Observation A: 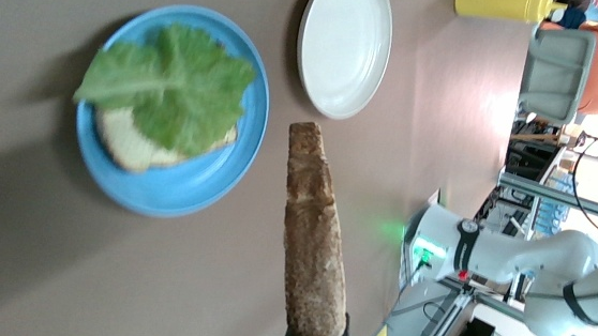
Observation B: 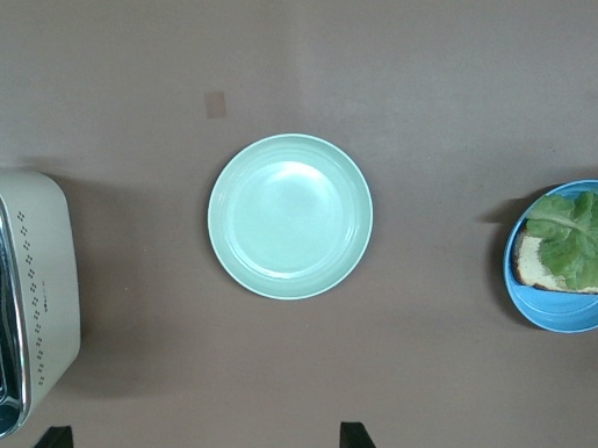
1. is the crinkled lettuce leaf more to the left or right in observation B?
right
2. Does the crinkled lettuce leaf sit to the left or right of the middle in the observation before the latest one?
left
